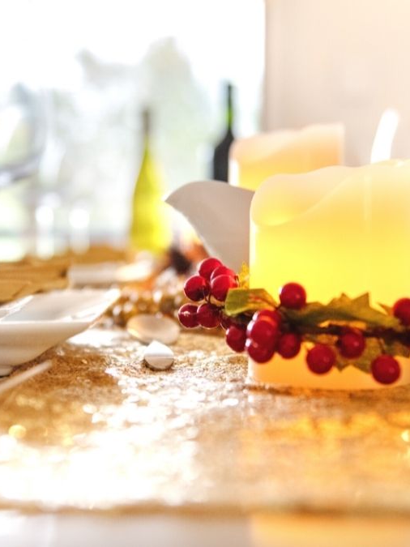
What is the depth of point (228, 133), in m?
1.811
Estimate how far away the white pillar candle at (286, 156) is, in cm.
70.7
